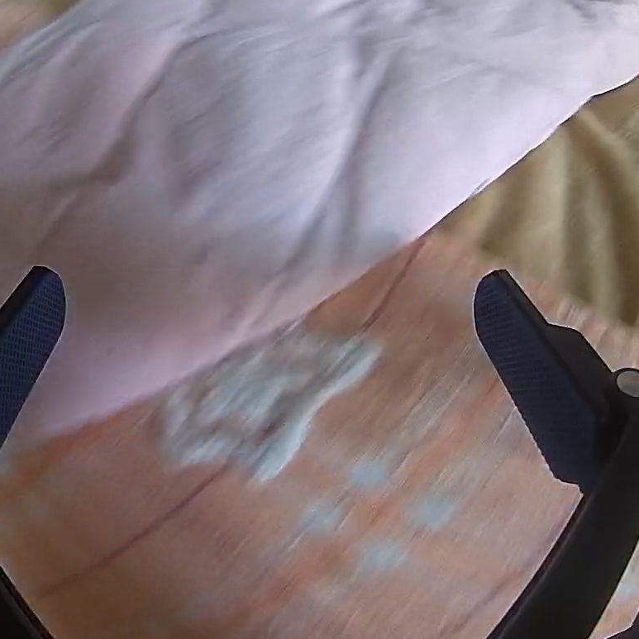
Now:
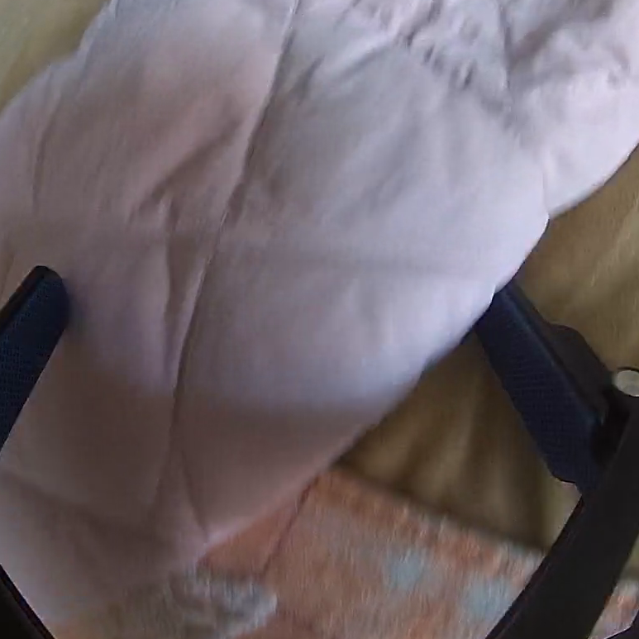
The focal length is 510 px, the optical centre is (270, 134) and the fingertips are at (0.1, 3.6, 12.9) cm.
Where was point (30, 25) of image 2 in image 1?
out of view
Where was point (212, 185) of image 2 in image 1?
[397, 6]
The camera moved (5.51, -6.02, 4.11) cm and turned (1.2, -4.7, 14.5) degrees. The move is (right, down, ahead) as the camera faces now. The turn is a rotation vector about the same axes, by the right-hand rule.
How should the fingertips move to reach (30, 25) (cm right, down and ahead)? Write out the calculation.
Match in image 1: out of view, so can't triangulate
Depth ≈ 21.3 cm
Right of the camera ≈ -11.1 cm
Down from the camera ≈ -5.1 cm
From the fingertips = (right, down, depth) − fingertips = (-11.1, -5.1, 21.3) − (0.1, 3.6, 12.9) = (-11.2, -8.7, 8.4) cm
Would closing now pinch that exact spot? no
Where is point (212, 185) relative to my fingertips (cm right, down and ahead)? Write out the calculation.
Match in image 1: (397, 6)
Lens distortion: small
Without the rotation = (397, 6) rotated by (-1.2, 4.7, -14.5) degrees = (405, -19)
Parallax in y = -19 − 185 = -204 px
Pixels from centre = -19 − 134 = -153 px
Depth = (focal length × move down − pixels from centre × move ahead) ÷ parallax = (510 × (-6.02) − (-153) × 4.11) ÷ (-204) = (-3070.2 − (-628.83)) ÷ (-204) = -2441.37 ÷ (-204) = 12.0 cm
Right of the camera = (x − centre x) × depth ÷ focal length = (212 − 270) × 12.0 ÷ 510 = -1.4 cm
Down from the camera = (y − centre y) × depth ÷ focal length = (185 − 134) × 12.0 ÷ 510 = 1.2 cm
From the fingertips = (right, down, depth) − fingertips = (-1.4, 1.2, 12.0) − (0.1, 3.6, 12.9) = (-1.5, -2.4, -0.9) cm
Would closing now pinch that exact spot? no
